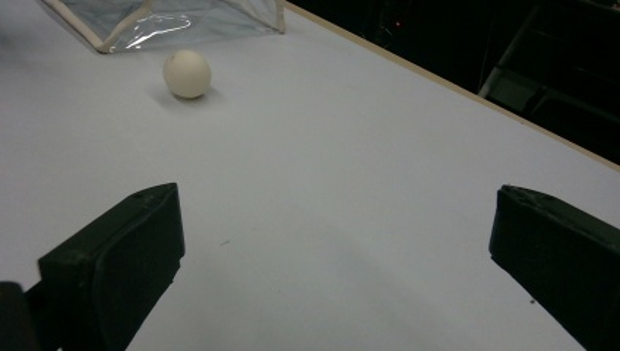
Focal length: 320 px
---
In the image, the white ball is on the left.
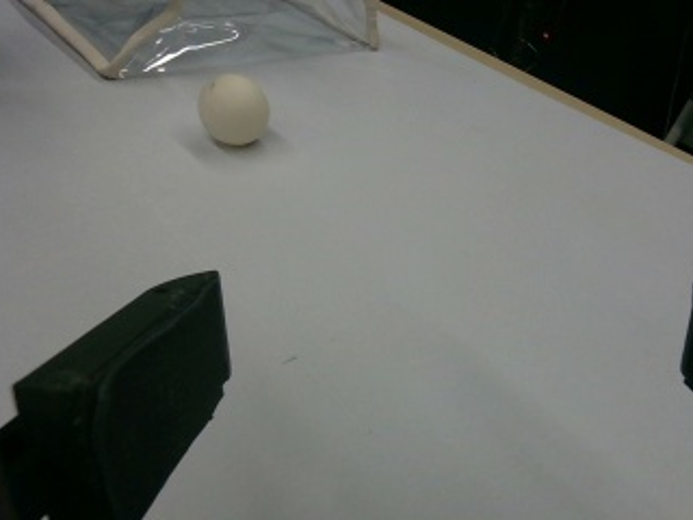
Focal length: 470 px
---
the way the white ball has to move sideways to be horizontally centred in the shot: right.
